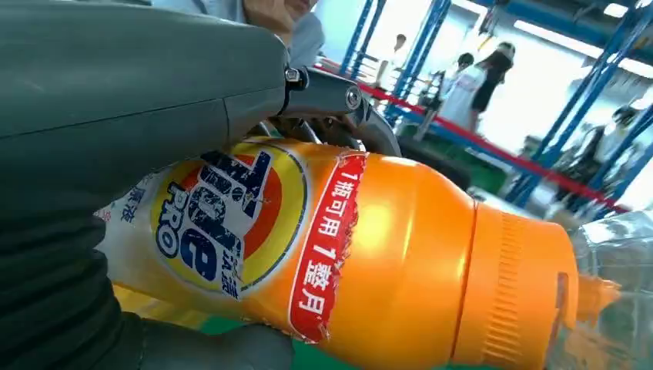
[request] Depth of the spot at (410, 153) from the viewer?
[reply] About 0.870 metres.
